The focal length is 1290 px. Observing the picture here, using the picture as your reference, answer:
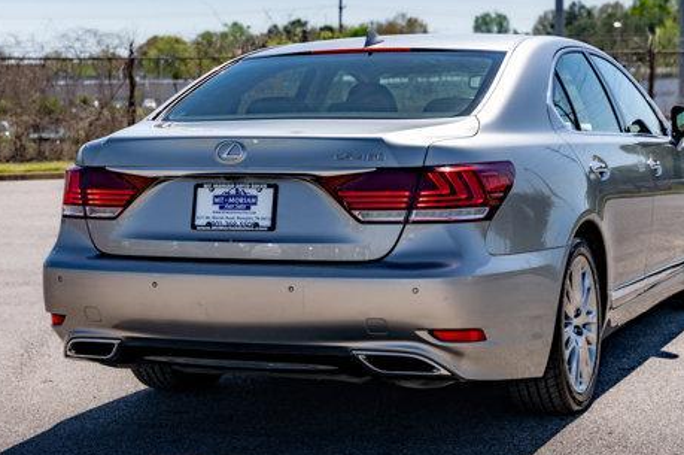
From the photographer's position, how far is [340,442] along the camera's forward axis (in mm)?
5282

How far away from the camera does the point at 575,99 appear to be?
6.22m

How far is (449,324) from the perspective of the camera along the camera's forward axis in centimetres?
470

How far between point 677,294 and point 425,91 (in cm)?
365

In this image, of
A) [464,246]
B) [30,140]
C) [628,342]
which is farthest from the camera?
[30,140]

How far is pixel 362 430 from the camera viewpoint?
548cm

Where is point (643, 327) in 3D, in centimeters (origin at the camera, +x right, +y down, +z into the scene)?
(187, 62, 796)

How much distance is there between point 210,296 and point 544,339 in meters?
1.36

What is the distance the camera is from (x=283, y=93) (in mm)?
5859

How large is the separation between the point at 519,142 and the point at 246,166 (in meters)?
1.13

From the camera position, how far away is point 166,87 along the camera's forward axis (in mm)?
29102

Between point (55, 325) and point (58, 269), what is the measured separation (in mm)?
260

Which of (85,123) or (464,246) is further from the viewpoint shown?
(85,123)

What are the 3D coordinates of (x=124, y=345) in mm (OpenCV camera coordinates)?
(-857, 464, 5092)

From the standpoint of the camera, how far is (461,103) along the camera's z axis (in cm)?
540

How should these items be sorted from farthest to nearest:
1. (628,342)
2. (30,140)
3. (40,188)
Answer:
(30,140) → (40,188) → (628,342)

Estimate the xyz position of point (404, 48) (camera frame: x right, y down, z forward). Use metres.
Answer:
(0.29, -0.83, 5.98)

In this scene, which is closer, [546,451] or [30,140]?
[546,451]

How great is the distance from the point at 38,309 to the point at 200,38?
21425mm

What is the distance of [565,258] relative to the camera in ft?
17.4

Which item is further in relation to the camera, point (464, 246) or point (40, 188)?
point (40, 188)

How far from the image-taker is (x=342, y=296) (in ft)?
15.4

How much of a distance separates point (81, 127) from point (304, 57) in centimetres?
2189
